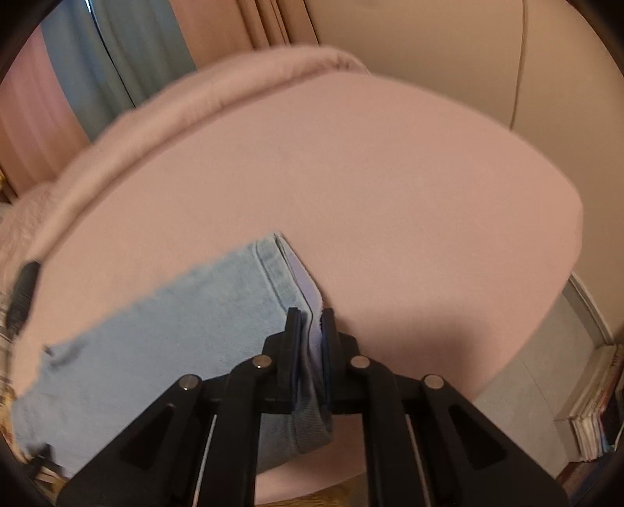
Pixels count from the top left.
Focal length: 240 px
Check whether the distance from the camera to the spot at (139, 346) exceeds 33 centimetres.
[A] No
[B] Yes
A
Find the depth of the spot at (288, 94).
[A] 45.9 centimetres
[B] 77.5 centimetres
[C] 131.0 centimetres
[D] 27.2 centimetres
A
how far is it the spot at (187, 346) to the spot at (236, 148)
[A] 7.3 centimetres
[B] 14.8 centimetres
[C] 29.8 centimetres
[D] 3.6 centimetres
C
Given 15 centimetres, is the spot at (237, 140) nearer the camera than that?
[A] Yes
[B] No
B
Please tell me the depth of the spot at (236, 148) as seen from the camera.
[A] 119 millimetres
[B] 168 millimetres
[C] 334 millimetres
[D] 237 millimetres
C
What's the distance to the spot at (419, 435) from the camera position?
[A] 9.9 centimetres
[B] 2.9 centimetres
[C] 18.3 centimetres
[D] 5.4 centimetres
D
